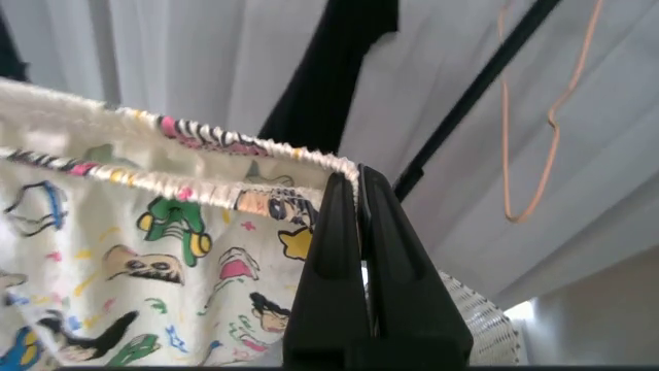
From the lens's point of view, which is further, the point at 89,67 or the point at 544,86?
the point at 89,67

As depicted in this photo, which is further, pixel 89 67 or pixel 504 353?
pixel 89 67

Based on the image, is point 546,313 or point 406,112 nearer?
point 406,112

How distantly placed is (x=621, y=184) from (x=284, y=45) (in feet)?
2.78

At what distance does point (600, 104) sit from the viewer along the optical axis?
25.07 inches

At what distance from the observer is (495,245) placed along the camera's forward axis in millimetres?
981

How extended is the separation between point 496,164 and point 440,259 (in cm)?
39.8

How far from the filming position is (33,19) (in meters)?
0.86

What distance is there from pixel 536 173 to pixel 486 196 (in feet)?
0.43

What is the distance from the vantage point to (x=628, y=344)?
3.173ft

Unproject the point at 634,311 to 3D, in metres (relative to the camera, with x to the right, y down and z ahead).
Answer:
(0.944, 0.378, 0.984)

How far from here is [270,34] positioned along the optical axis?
2.379 feet

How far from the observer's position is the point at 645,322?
37.40 inches

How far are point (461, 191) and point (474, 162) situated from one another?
0.10 metres

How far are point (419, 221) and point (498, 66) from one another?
655 mm

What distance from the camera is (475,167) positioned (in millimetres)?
817

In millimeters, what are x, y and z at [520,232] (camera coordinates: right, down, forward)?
(552, 127, 925)

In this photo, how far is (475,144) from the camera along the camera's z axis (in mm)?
775

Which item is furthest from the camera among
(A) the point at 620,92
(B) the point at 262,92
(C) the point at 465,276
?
(C) the point at 465,276

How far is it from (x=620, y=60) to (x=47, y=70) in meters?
1.42

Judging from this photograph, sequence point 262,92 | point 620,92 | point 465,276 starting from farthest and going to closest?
point 465,276
point 262,92
point 620,92

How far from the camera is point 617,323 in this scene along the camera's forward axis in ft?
3.33

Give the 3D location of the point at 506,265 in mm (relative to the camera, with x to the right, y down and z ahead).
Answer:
(575, 248, 1039)
